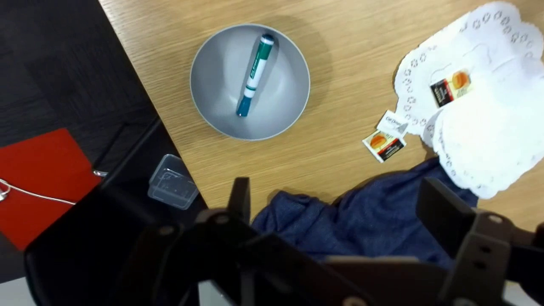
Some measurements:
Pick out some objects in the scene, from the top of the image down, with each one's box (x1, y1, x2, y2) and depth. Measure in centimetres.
white paper doily: [394, 2, 544, 143]; 49.2 cm
gray bowl: [190, 24, 310, 141]; 48.5 cm
green marker: [237, 34, 274, 117]; 44.9 cm
white paper doily: [438, 91, 544, 191]; 58.5 cm
red sheet: [0, 129, 100, 250]; 136.0 cm
clear plastic container: [147, 154, 199, 210]; 82.2 cm
dark blue cloth: [252, 158, 477, 268]; 60.0 cm

